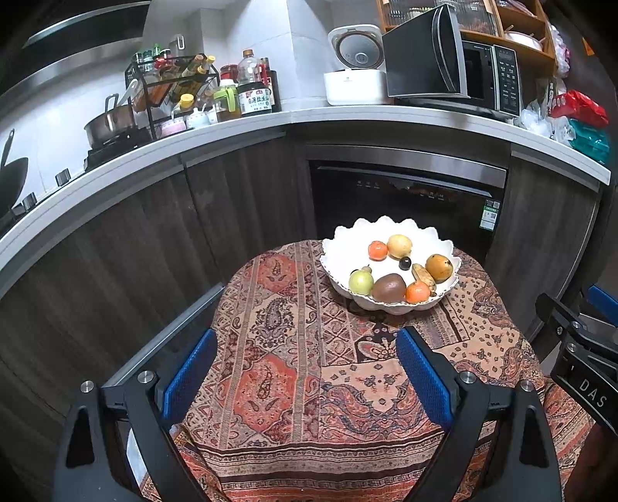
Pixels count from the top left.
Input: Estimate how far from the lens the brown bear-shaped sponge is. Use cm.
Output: I don't see any brown bear-shaped sponge in this image.
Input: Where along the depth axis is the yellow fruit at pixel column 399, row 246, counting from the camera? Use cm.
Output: It's 49.4 centimetres away.
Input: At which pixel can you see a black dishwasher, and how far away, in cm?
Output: column 405, row 200, 62.4 centimetres
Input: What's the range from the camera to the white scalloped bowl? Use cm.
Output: About 52.4 centimetres from the camera.
